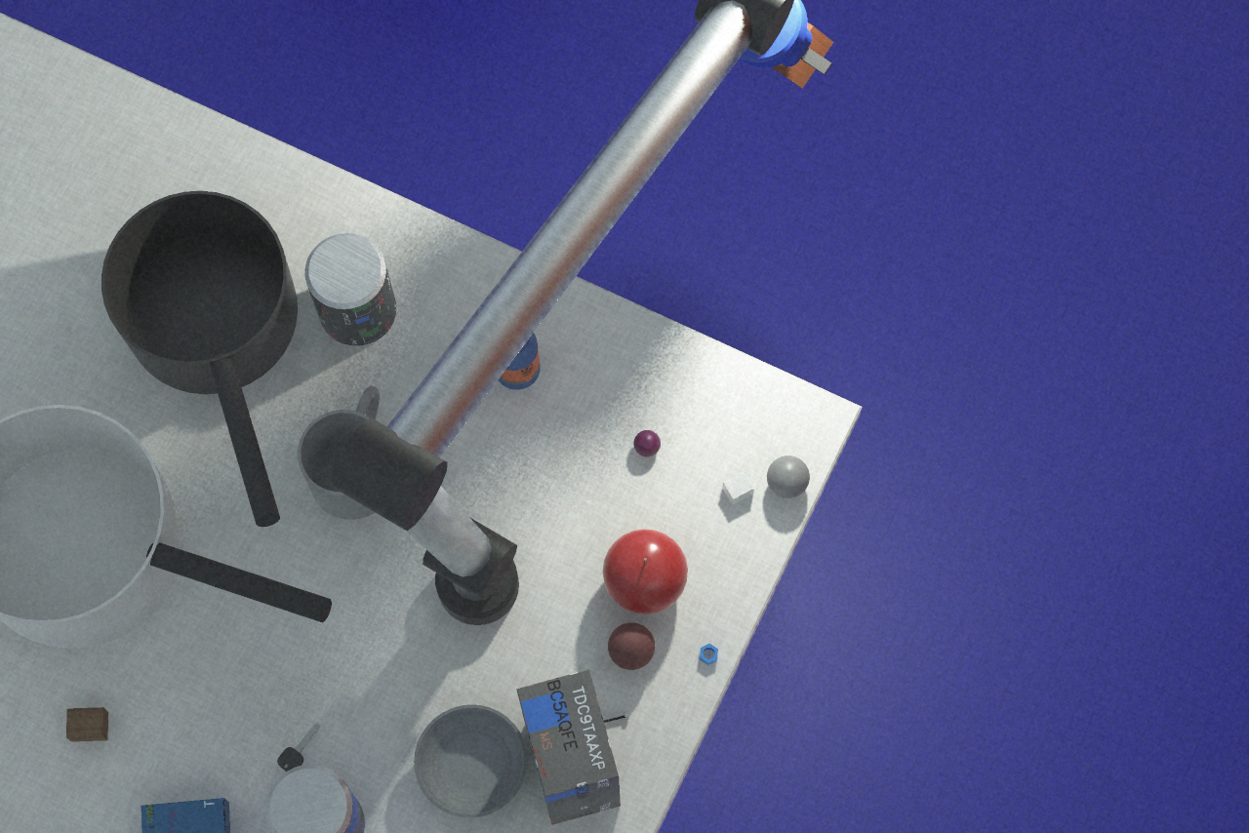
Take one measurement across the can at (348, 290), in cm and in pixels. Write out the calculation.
Actual size ~ 7.1 cm
Opposite edges: (313, 300), (389, 279)
Apparent size = sqrt((389 - 313)**2 + (300 - 279)**2) = 79 px
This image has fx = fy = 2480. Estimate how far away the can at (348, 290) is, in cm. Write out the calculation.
Depth = focal length * actual size / apparent size = 2480 * 7.1 / 79 = 222.9 cm
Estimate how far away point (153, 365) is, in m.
2.276
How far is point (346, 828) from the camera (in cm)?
210.4
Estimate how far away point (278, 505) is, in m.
2.299
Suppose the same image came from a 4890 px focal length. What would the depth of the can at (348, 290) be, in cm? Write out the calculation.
Depth = focal length * actual size / apparent size = 4890 * 7.1 / 79 = 439.5 cm
